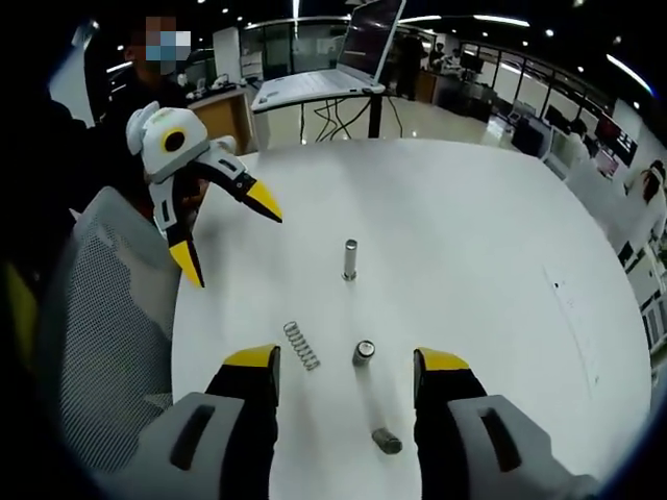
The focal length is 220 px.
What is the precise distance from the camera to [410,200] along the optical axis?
35.3 cm

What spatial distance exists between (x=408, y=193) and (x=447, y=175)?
13.5 centimetres

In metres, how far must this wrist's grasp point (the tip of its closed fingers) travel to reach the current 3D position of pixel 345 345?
0.092

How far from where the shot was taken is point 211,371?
0.183 metres

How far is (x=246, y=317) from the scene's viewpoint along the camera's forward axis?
0.744ft

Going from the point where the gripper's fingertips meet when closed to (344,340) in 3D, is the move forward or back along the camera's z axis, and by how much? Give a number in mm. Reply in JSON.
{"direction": "forward", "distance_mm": 89}

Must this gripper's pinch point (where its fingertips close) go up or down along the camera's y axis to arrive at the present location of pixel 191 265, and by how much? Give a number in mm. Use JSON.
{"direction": "up", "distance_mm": 52}

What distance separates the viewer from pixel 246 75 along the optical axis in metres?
3.625

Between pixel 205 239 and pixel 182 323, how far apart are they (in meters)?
0.139

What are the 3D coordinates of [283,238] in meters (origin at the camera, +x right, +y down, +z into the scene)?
(-0.080, -0.022, 0.298)

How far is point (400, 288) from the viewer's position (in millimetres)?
252

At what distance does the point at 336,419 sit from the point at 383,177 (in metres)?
0.385

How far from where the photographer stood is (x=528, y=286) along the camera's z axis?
0.811 feet

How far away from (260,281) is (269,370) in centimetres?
18.9

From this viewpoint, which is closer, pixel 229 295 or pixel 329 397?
pixel 329 397

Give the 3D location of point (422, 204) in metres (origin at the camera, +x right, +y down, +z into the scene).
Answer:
(0.136, -0.083, 0.348)

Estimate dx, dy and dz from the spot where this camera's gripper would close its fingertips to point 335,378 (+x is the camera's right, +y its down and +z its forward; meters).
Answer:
(-0.011, 0.059, 0.064)

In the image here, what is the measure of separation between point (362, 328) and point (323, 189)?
24.4 cm

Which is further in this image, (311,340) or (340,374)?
(311,340)

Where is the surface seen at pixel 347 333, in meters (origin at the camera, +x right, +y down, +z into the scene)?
(0.006, 0.083, 0.219)

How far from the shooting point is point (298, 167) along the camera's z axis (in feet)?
1.358

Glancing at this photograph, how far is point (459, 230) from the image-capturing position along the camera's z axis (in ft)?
1.026

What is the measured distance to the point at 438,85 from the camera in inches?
119.46

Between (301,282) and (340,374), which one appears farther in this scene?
(301,282)

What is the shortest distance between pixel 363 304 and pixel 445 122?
12.659ft

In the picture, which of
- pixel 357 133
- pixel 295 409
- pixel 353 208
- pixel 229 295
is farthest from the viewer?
pixel 357 133

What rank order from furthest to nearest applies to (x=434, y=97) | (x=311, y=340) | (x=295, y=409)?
(x=434, y=97) > (x=311, y=340) > (x=295, y=409)
